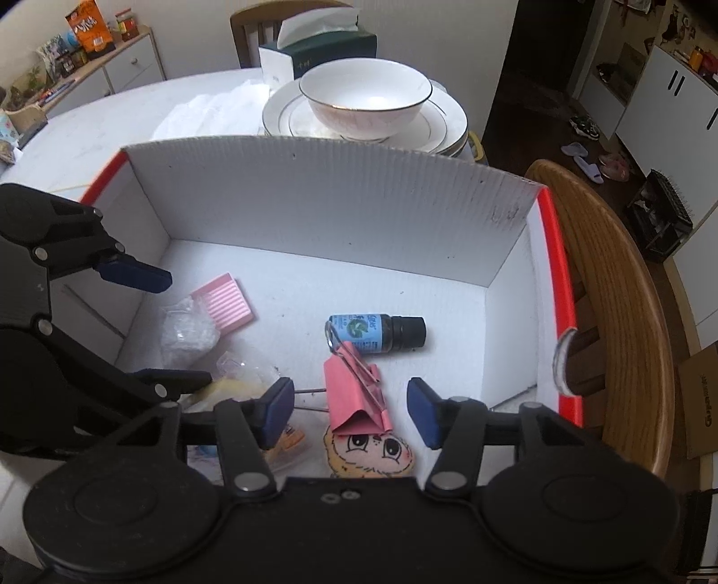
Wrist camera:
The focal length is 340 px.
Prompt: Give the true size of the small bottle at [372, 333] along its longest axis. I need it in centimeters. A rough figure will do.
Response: 6 cm

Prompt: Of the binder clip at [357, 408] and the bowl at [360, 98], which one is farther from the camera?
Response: the bowl

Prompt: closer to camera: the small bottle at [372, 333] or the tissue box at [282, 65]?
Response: the small bottle

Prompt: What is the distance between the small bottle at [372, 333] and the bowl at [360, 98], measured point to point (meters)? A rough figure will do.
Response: 0.23 m

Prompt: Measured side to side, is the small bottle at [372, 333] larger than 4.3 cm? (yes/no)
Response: no

